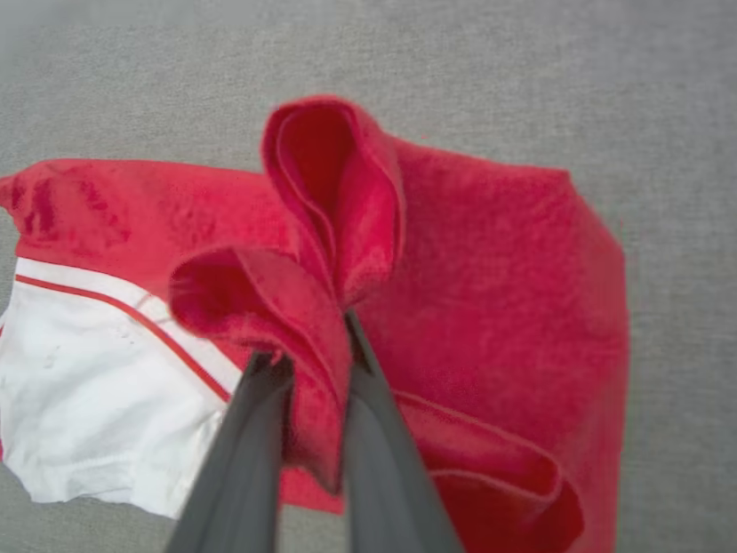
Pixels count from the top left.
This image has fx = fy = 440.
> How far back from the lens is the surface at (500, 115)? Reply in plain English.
The depth is 0.208 m.
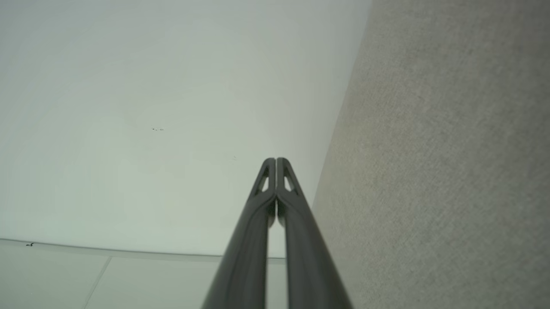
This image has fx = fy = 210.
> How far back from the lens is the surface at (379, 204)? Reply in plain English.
The depth is 0.226 m.
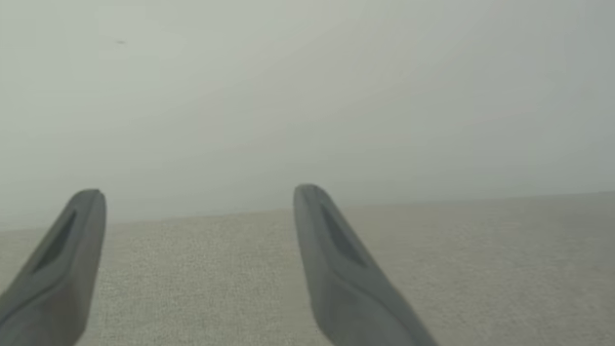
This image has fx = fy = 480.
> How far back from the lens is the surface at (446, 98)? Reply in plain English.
The depth is 0.703 m.
